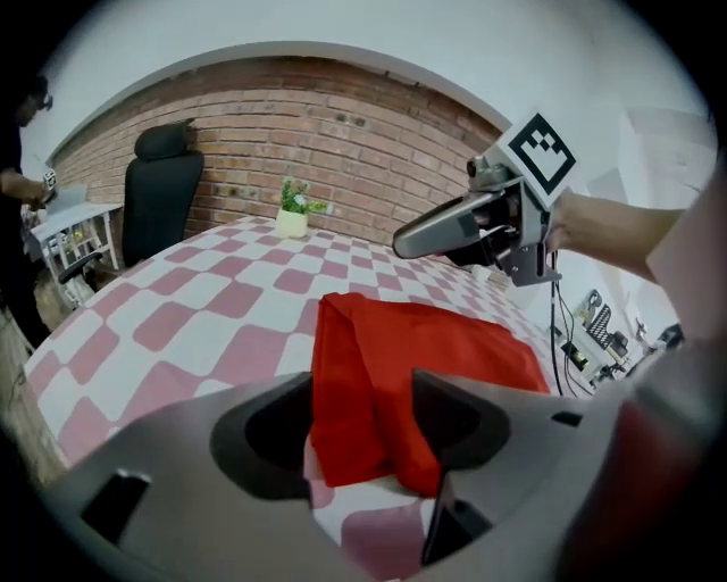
Operator: Quick check: how far is the small plant pot at pixel x=293, y=216 from point x=412, y=276?
Robot: ~40.3 centimeters.
Operator: Could you estimate how far the small plant pot at pixel x=293, y=216 is from the camera?
Robot: ~47.2 centimeters.
Operator: how far is it point x=373, y=222 to the brick wall at pixel x=341, y=136
Robot: ~35.4 centimeters.
Operator: Between point x=334, y=164 and point x=245, y=160, what's the distance?
Robot: ~36.5 centimeters.
